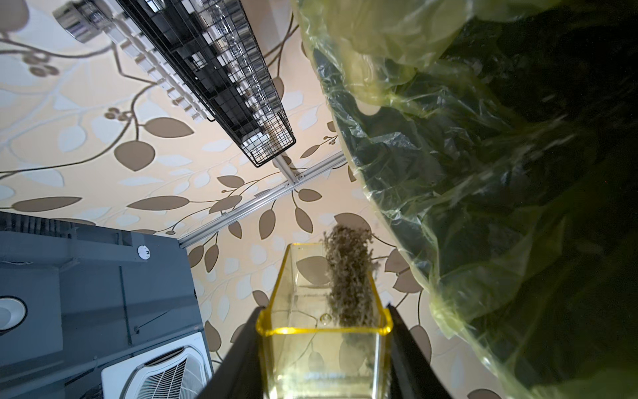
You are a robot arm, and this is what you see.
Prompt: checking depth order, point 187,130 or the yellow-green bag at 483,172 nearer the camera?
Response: Looks like the yellow-green bag at 483,172.

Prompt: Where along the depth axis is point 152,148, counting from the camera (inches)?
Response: Approximately 20.0 in.

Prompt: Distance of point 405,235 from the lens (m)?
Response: About 0.167 m from the camera.

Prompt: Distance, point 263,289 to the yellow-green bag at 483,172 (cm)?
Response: Approximately 87.5 cm.

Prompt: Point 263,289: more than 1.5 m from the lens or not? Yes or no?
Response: No.

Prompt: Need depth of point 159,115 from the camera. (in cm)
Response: 45.0 cm or so.

